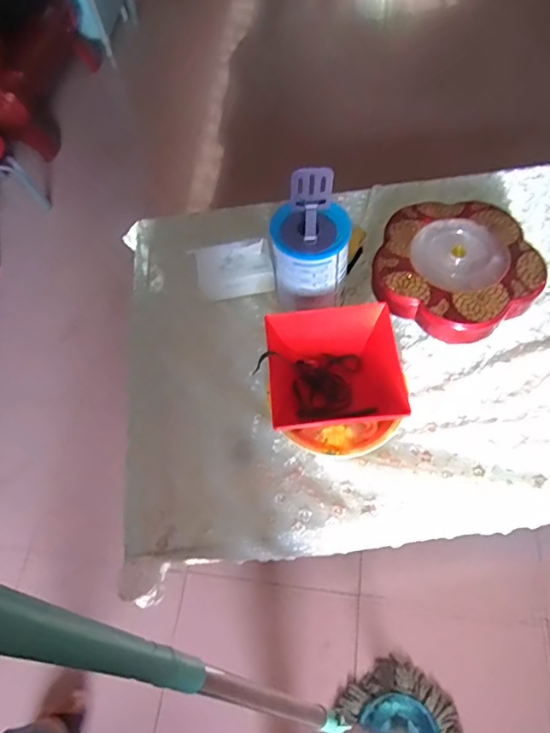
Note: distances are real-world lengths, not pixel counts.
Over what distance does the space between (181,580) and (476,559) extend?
685mm

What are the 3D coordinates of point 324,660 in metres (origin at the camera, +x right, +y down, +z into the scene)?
(0.109, 0.656, 1.109)

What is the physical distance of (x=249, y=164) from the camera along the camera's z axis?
1927 millimetres

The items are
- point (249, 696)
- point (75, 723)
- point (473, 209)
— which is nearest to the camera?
point (249, 696)

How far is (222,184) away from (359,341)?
52.90 inches

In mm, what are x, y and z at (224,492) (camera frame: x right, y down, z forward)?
(-83, 205, 810)

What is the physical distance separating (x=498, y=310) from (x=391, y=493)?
34.2cm

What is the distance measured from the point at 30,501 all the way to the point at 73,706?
475mm

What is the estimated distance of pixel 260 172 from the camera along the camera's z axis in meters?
1.94

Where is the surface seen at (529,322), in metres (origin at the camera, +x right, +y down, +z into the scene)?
(0.457, -0.079, 0.893)

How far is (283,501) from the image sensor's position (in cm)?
77.9

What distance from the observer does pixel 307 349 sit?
2.753ft

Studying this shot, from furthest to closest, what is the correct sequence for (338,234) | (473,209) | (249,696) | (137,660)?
(473,209)
(338,234)
(249,696)
(137,660)

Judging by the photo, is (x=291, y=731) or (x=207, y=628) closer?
(x=291, y=731)

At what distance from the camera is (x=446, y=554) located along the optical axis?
3.826 ft

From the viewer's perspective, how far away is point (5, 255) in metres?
2.16

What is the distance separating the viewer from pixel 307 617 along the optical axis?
1153 mm

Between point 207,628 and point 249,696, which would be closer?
point 249,696

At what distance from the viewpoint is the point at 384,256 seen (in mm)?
880

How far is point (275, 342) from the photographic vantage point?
816 mm

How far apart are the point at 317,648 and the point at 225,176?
1.63m

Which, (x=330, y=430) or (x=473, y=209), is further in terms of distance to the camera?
(x=473, y=209)

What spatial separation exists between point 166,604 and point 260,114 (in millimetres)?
1710
